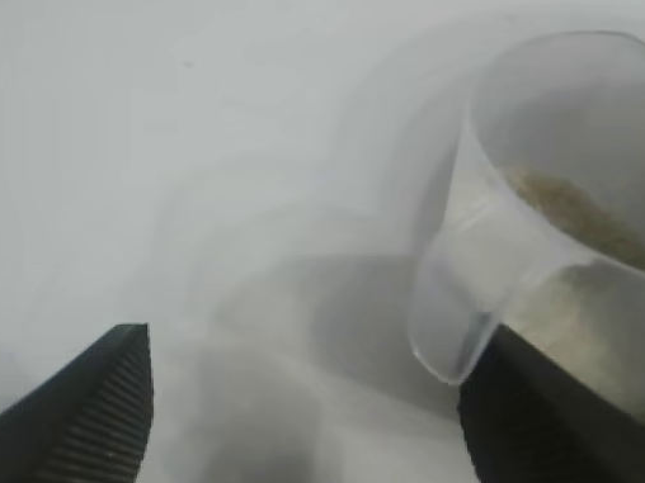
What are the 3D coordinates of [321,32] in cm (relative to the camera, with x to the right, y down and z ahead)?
(0.0, -9.3, 28.7)

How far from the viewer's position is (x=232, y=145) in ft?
0.792

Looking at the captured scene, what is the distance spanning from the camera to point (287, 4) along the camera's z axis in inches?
11.82

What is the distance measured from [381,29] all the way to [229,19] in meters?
0.069

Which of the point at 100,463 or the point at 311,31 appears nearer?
the point at 100,463

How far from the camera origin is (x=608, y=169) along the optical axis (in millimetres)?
233

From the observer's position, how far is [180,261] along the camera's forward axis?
20.9cm

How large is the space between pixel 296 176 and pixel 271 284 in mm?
46

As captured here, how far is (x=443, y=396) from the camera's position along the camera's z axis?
0.186 metres

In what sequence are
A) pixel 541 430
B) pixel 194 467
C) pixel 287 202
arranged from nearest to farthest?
pixel 541 430 < pixel 194 467 < pixel 287 202

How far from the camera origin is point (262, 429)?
180 millimetres

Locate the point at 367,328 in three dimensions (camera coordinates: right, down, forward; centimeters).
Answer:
(1.3, 2.6, 19.8)

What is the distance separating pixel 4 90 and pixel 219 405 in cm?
15.8

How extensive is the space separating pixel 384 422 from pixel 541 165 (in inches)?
4.36

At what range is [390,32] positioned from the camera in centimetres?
28.9

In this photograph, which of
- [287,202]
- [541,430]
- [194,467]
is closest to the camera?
[541,430]

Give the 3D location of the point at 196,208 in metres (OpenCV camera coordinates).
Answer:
(-0.043, -0.011, 0.223)

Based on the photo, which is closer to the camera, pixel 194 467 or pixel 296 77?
pixel 194 467

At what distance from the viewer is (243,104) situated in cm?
25.6

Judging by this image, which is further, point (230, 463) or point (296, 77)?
point (296, 77)

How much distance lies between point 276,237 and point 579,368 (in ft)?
0.324

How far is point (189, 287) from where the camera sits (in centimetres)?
20.4

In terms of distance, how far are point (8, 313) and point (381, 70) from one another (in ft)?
0.551
